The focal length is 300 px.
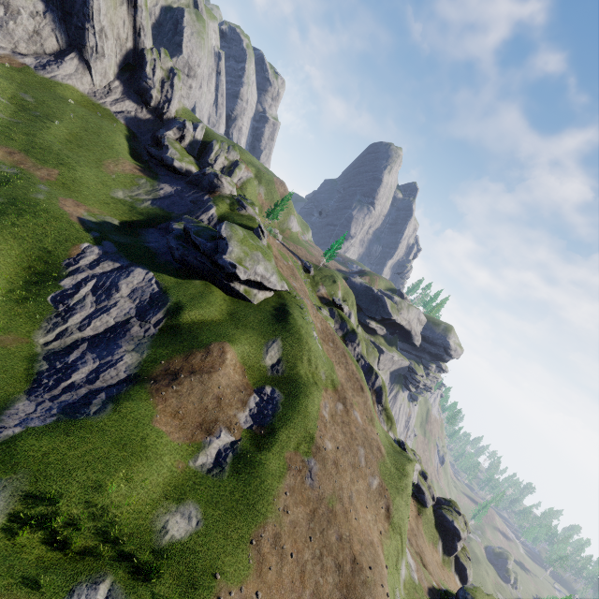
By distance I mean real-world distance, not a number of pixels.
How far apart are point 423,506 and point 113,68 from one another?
93.7 m

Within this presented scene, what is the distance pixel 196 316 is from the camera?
31906 millimetres

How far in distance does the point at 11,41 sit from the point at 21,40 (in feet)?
4.51

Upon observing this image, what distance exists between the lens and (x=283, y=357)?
34.0 m

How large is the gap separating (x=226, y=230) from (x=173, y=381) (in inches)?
744

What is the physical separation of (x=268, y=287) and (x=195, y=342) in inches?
538

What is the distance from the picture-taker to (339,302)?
59969 mm

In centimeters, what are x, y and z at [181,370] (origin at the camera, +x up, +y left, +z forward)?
(-624, 1046, 2645)

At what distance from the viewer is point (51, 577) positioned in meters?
12.2

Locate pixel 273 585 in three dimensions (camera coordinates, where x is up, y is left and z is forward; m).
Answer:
(-16.18, 1.46, 16.95)

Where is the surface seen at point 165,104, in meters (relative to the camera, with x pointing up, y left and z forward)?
(40.54, 27.90, 62.22)

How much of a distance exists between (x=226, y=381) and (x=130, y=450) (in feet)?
33.9

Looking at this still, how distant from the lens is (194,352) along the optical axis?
93.1ft

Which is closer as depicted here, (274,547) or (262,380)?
(274,547)

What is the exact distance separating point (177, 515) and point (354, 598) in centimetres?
1232

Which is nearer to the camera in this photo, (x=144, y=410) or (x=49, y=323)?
(x=144, y=410)

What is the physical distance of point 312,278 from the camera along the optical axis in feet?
211

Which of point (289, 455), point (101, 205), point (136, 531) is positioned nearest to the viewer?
point (136, 531)

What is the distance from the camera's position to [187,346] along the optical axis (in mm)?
28641

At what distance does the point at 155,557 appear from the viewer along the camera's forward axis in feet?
49.6

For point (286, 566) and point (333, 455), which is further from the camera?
point (333, 455)

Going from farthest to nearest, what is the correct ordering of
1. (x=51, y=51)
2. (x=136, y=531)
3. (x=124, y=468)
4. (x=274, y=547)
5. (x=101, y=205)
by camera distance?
(x=51, y=51) > (x=101, y=205) > (x=274, y=547) > (x=124, y=468) > (x=136, y=531)

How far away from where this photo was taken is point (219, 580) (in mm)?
15445
